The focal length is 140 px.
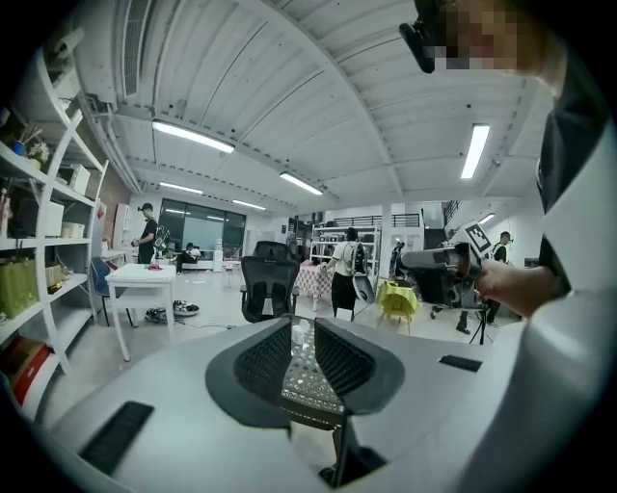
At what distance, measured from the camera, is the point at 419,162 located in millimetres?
2025

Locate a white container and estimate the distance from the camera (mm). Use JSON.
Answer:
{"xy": [298, 333], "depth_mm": 653}

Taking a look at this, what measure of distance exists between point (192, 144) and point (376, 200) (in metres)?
4.513

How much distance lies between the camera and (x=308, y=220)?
5.586 meters

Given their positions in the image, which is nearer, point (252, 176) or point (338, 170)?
point (338, 170)

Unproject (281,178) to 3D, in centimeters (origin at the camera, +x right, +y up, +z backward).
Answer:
(-59.6, 172.1, -346.5)

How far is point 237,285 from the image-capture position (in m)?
3.840

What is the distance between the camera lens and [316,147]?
222.2cm

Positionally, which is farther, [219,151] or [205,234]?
[205,234]

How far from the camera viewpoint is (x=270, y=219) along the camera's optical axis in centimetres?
572.2

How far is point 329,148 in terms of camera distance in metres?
2.213

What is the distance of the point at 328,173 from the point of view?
10.056 ft

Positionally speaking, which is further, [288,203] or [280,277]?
[288,203]

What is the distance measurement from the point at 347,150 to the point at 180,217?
5.313m

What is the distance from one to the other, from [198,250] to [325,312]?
4.466 metres

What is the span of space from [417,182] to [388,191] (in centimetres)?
84.1

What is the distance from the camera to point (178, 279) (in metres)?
3.191

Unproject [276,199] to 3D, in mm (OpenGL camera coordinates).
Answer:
(-1018, 1676, -5037)
